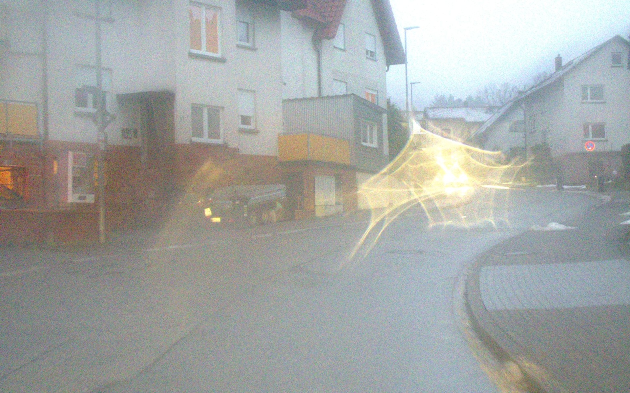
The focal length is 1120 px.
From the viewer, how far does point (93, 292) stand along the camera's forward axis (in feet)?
45.7

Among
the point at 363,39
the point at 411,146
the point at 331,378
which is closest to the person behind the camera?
the point at 331,378

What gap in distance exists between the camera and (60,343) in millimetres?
9878

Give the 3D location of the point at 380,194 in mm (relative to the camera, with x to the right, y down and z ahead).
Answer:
(2688, 64, 44766)

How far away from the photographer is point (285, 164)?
3913 cm

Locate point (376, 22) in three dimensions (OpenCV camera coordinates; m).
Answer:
(3.16, -8.41, 55.75)

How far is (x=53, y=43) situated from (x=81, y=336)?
71.2 ft

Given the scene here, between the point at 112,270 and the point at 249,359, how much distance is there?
319 inches

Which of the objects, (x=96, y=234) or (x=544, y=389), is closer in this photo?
(x=544, y=389)

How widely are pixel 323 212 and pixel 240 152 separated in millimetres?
4631

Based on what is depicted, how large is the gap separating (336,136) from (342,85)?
38.7 feet

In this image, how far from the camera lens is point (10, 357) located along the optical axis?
9.19 m

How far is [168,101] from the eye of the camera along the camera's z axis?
3342cm

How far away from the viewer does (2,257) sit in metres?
19.0

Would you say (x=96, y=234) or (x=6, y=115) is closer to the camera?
(x=96, y=234)

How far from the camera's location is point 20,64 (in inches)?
1229

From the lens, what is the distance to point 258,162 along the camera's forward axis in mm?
38083

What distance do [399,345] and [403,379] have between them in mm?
1680

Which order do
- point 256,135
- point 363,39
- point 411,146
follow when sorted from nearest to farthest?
point 256,135 → point 363,39 → point 411,146

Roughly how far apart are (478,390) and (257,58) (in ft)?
101

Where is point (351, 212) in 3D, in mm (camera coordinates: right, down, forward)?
(1320, 677, 38007)

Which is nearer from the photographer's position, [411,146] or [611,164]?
[411,146]

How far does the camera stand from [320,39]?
165 feet
